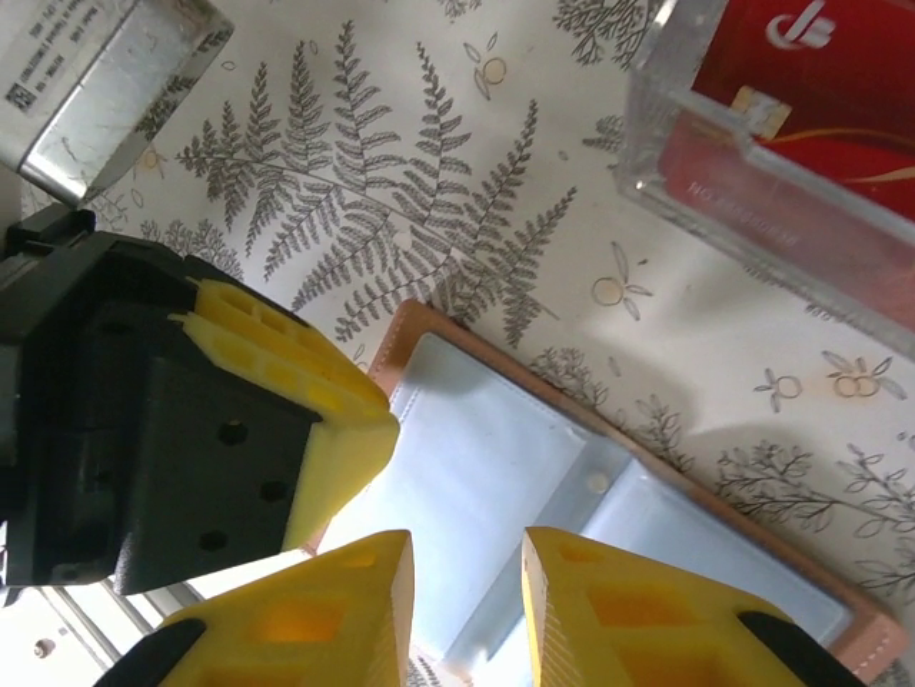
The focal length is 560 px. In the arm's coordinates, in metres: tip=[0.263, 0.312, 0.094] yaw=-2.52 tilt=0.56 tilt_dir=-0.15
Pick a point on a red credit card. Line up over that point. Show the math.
Red credit card: at (831, 72)
Going straight down, the gripper lands at: (567, 454)
Error right in the picture ≈ 0.057 m
Error up in the picture ≈ 0.083 m
Picture right, in the arm's axes = (cos(yaw), sin(yaw)) = (cos(-2.52), sin(-2.52)) = (-0.813, -0.582)
Picture up, in the arm's axes = (-sin(yaw), cos(yaw)) = (0.582, -0.813)
Move = error right × picture right + error up × picture up = 0.057 × (-0.813, -0.582) + 0.083 × (0.582, -0.813) = (0.002, -0.101) m
New position = tip + move = (0.263, 0.312) + (0.002, -0.101) = (0.265, 0.211) m
Length of the move = √(0.002² + (-0.101)²) = 0.101 m
Lined up before moving (within 0.02 m)? 0.101 ≥ 0.02, so no
